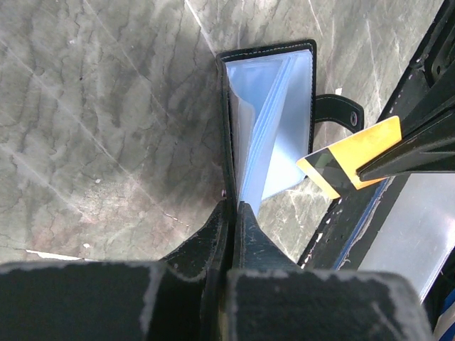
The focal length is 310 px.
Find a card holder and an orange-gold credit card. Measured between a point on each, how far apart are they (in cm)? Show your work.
Card holder: at (274, 109), depth ≈ 16.9 cm
Orange-gold credit card: at (330, 165), depth ≈ 17.2 cm
Difference across the image ≈ 4.4 cm
Depth difference = 17.2 - 16.9 = 0.3 cm
Straight-line distance = sqrt(difference across the image^2 + depth difference^2) = sqrt(4.4^2 + 0.3^2) = 4.4 cm
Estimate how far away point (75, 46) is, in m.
0.127
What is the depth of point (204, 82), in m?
0.168
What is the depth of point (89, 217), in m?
0.156
